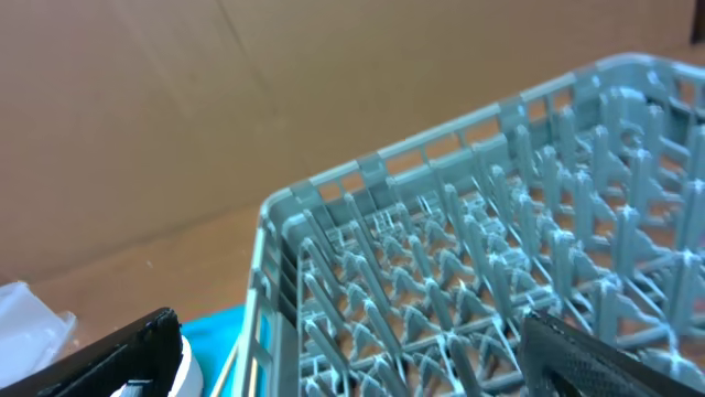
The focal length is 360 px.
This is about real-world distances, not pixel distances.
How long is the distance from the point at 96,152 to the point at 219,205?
0.235 m

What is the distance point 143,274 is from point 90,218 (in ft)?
0.635

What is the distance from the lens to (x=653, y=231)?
33.4 cm

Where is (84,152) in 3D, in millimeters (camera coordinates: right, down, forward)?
(-484, -80, 646)

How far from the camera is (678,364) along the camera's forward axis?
238 mm

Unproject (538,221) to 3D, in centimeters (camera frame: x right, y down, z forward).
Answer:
(19.6, 2.5, 36.9)

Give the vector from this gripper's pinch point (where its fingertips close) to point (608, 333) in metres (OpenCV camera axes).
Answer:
(0.186, 0.063, 0.159)

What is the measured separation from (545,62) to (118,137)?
2.434 ft

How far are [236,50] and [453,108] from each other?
36.9 cm

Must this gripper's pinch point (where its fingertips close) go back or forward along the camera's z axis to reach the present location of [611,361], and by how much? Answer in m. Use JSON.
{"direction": "back", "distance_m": 0.029}

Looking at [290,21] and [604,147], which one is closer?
[604,147]

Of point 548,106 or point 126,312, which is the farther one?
point 126,312

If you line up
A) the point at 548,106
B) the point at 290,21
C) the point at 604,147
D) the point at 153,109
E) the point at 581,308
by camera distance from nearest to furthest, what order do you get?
the point at 581,308 → the point at 604,147 → the point at 548,106 → the point at 290,21 → the point at 153,109

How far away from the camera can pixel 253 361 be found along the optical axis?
0.291 m

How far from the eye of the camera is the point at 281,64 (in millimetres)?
569

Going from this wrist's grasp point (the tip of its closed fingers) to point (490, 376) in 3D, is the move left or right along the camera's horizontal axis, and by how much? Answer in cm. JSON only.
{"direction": "right", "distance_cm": 11.6}

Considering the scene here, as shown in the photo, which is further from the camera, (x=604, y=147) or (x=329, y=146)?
(x=329, y=146)

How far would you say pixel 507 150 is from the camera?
454mm

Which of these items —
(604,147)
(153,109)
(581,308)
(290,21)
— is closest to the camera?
(581,308)

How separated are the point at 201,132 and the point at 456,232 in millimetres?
471

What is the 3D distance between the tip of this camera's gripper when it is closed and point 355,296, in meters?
0.313

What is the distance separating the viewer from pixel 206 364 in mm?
424

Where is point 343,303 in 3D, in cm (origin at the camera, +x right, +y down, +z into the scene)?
(-0.7, 12.4, 41.6)

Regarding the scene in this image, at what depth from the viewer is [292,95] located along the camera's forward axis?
0.597m

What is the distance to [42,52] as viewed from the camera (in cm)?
55.0

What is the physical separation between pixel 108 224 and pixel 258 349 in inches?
24.14

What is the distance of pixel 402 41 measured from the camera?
555mm
